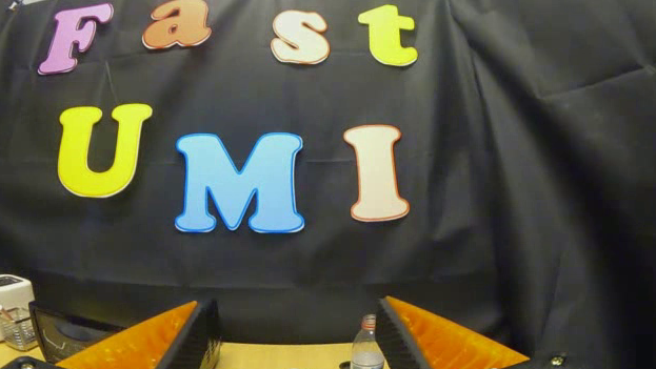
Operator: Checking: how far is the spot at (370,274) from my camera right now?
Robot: about 33.5 inches
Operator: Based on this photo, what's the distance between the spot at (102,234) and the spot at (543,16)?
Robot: about 57.4 inches
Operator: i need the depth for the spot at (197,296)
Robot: about 31.3 inches
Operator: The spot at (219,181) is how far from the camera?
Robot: about 33.3 inches
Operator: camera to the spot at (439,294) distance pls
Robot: about 33.6 inches
